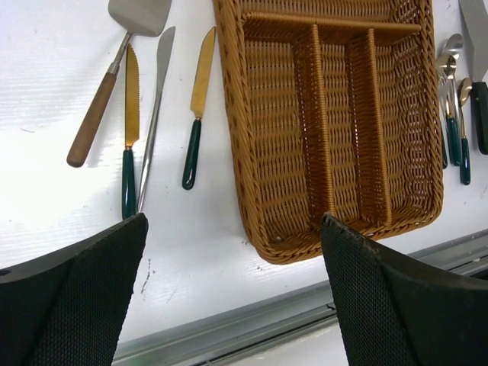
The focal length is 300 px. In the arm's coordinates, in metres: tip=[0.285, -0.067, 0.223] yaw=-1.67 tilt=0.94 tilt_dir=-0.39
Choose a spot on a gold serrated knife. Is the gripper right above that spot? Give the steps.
Gold serrated knife: at (199, 97)
Spot straight below the gripper: (173, 199)
Gap right in the image ≈ 0.028 m
Gap up in the image ≈ 0.119 m
Image right, in the arm's axes = (cos(yaw), sin(yaw)) = (cos(-1.67), sin(-1.67)) = (-0.099, -0.995)
Image up, in the arm's axes = (-sin(yaw), cos(yaw)) = (0.995, -0.099)
Move = gap right × image right + gap up × image up = 0.028 × (-0.099, -0.995) + 0.119 × (0.995, -0.099) = (0.116, -0.040) m
New position = tip + move = (0.285, -0.067) + (0.116, -0.040) = (0.401, -0.107) m
Length of the move = √(0.116² + (-0.040)²) = 0.123 m
Lined up (within 0.02 m)? 0.123 ≥ 0.02, so no
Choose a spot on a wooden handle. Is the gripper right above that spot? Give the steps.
Wooden handle: at (85, 136)
Spot straight below the gripper: (173, 199)
Gap right in the image ≈ -0.084 m
Gap up in the image ≈ 0.059 m
Image right, in the arm's axes = (cos(yaw), sin(yaw)) = (cos(-1.67), sin(-1.67)) = (-0.099, -0.995)
Image up, in the arm's axes = (-sin(yaw), cos(yaw)) = (0.995, -0.099)
Move = gap right × image right + gap up × image up = -0.084 × (-0.099, -0.995) + 0.059 × (0.995, -0.099) = (0.067, 0.078) m
New position = tip + move = (0.285, -0.067) + (0.067, 0.078) = (0.352, 0.011) m
Length of the move = √(0.067² + 0.078²) = 0.103 m
Lined up (within 0.02 m)? 0.103 ≥ 0.02, so no
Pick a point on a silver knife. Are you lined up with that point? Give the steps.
Silver knife: at (165, 46)
Spot straight below the gripper: (173, 199)
Gap right in the image ≈ -0.011 m
Gap up in the image ≈ 0.174 m
Image right, in the arm's axes = (cos(yaw), sin(yaw)) = (cos(-1.67), sin(-1.67)) = (-0.099, -0.995)
Image up, in the arm's axes = (-sin(yaw), cos(yaw)) = (0.995, -0.099)
Move = gap right × image right + gap up × image up = -0.011 × (-0.099, -0.995) + 0.174 × (0.995, -0.099) = (0.174, -0.006) m
New position = tip + move = (0.285, -0.067) + (0.174, -0.006) = (0.459, -0.073) m
Length of the move = √(0.174² + (-0.006)²) = 0.174 m
Lined up (within 0.02 m)? 0.174 ≥ 0.02, so no
